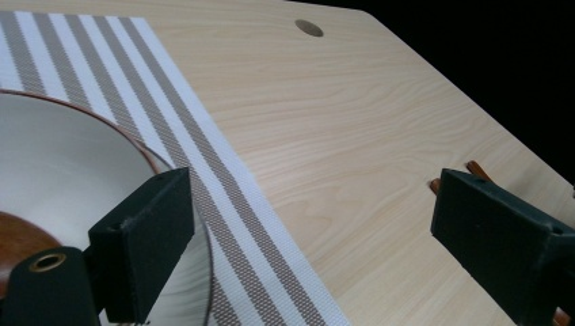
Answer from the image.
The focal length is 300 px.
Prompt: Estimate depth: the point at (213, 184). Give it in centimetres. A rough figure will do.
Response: 22 cm, roughly.

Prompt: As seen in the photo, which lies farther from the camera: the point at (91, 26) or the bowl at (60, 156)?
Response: The farther one is the point at (91, 26).

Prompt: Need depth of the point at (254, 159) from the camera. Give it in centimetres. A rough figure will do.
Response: 25 cm, roughly.

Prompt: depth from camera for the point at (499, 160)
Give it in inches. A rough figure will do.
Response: 17 in from the camera.

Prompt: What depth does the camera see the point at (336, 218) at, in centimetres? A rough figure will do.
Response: The camera is 24 cm from the point at (336, 218).

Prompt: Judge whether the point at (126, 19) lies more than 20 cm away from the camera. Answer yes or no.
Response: Yes

